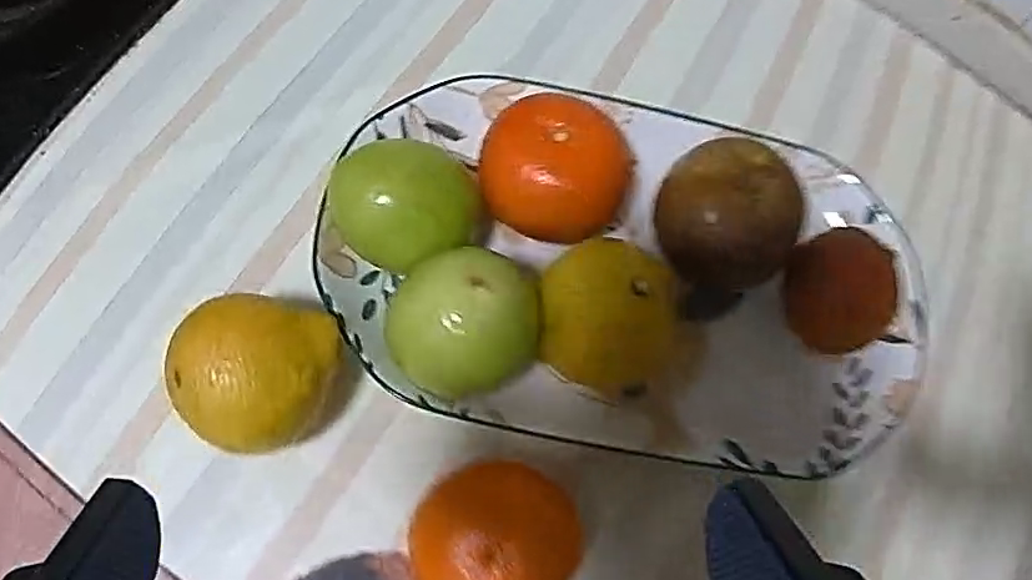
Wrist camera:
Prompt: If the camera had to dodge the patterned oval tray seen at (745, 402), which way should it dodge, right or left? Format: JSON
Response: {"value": "left"}

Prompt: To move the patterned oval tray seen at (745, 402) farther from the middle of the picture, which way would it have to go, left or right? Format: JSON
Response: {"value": "right"}

